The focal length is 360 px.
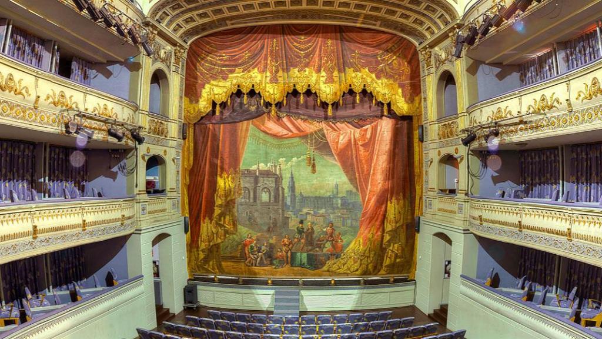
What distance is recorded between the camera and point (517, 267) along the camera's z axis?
13.1 metres

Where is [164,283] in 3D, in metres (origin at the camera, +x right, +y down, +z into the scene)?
(-5.78, 4.81, 15.23)

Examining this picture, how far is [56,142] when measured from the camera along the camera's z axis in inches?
456

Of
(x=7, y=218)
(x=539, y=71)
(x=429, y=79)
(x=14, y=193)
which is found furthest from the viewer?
(x=429, y=79)

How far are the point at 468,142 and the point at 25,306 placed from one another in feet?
46.7

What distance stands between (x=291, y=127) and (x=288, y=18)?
484 cm

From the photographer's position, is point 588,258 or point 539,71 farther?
point 539,71

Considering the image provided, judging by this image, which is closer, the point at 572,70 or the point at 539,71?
the point at 572,70

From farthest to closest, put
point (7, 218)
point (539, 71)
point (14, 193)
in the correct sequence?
1. point (539, 71)
2. point (14, 193)
3. point (7, 218)

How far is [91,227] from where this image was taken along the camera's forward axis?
11008mm

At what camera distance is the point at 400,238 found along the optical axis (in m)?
16.4

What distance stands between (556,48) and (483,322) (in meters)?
9.12

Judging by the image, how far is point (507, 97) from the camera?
1115cm

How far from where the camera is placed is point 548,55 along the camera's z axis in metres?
12.0

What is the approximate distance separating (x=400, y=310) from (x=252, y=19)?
1446 centimetres

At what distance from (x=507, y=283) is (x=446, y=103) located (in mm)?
7377

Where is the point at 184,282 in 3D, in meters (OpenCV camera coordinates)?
(-5.20, 5.04, 16.12)

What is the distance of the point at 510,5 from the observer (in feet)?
32.4

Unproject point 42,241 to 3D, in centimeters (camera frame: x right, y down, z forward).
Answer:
(-669, 187, 933)

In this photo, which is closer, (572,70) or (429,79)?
(572,70)

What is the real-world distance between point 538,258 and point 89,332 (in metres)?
14.6

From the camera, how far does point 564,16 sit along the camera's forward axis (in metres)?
10.0

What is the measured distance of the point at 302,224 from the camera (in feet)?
53.9
